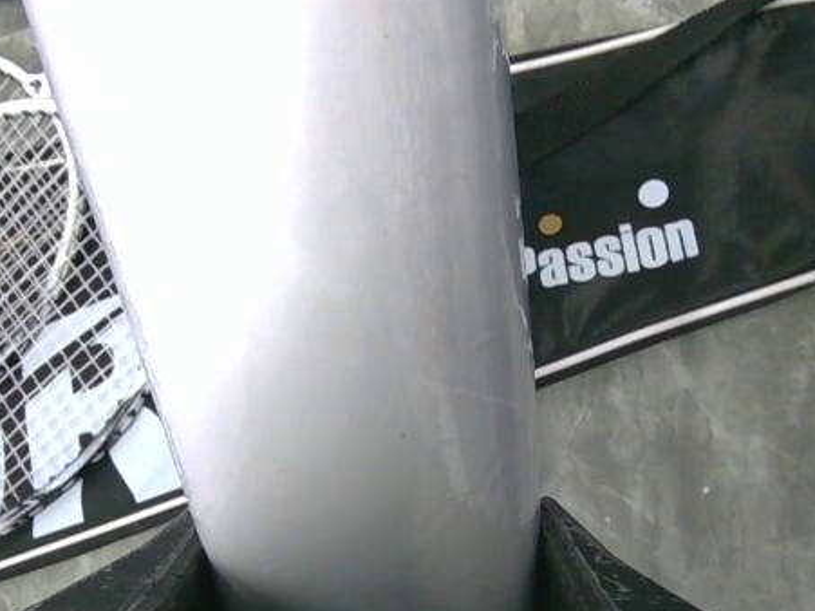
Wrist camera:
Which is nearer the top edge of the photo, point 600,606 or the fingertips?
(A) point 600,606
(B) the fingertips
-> (B)
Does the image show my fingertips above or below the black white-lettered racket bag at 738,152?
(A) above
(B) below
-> (B)
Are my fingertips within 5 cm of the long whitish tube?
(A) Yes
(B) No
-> (B)
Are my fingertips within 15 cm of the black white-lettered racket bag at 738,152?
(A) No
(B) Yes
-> (A)
